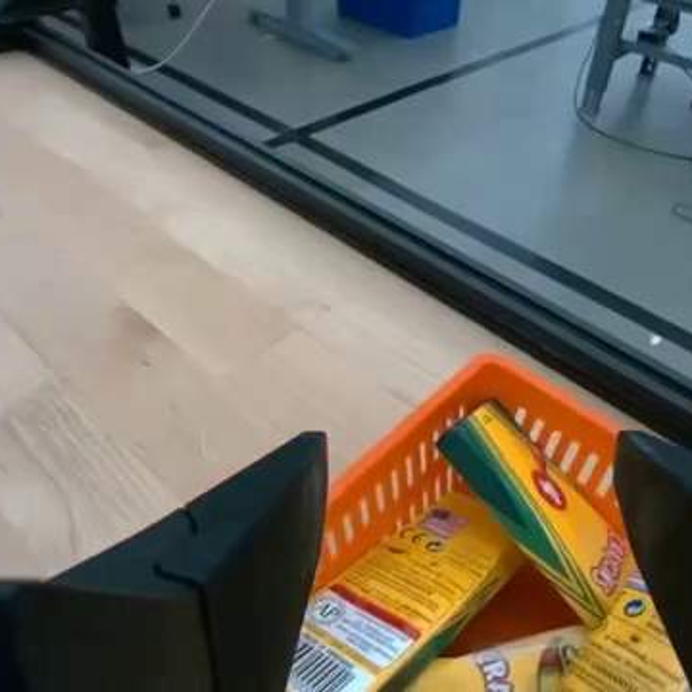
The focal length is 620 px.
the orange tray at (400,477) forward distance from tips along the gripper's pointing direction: 3 inches
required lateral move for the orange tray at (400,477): Left
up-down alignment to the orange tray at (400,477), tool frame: Down 2 inches
